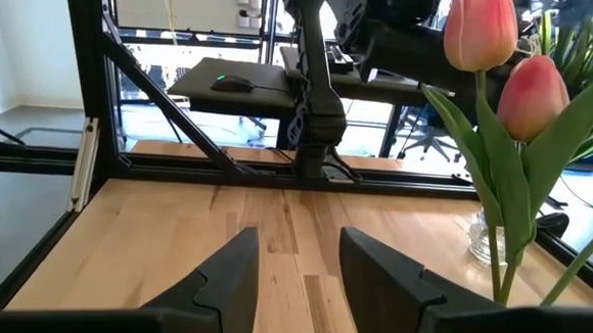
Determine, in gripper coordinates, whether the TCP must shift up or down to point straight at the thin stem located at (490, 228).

down

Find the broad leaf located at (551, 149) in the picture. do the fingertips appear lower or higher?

lower

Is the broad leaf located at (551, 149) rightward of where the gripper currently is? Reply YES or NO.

YES

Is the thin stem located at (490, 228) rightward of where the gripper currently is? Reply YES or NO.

YES

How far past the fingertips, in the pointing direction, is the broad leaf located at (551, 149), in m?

0.069 metres

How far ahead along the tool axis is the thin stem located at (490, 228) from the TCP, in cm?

8.0 centimetres

